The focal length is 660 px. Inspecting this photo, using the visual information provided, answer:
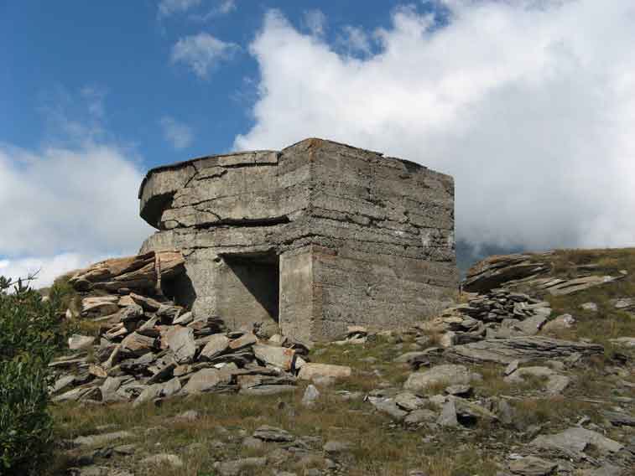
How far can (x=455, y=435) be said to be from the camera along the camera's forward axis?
732cm

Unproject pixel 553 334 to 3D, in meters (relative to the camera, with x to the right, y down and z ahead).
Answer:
(4.21, 1.73, 11.71)

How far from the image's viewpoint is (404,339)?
38.8 feet

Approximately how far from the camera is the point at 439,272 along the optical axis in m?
14.2

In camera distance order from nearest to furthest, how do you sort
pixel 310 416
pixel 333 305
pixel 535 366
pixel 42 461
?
pixel 42 461
pixel 310 416
pixel 535 366
pixel 333 305

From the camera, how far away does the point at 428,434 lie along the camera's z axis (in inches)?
290

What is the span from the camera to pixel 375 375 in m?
9.93

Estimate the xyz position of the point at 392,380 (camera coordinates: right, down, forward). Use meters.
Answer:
(1.10, 2.10, 9.62)

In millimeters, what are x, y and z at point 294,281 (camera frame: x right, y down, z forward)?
(-456, 855, 12719)

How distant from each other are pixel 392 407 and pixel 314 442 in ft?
4.77

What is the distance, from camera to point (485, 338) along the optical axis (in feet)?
38.2

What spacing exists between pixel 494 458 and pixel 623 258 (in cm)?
993

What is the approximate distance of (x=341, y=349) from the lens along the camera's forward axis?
11.5 meters

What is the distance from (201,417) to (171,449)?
1.12 meters

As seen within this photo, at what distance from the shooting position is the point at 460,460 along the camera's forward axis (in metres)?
6.55

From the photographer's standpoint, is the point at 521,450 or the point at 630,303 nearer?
the point at 521,450

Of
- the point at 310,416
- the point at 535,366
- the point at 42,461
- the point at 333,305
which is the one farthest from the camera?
the point at 333,305

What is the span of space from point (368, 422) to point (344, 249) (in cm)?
555

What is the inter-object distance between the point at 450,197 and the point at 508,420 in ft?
25.1

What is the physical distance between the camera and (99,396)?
9.37m

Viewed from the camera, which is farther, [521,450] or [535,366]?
[535,366]

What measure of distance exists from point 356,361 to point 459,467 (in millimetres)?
4521

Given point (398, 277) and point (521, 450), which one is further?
point (398, 277)
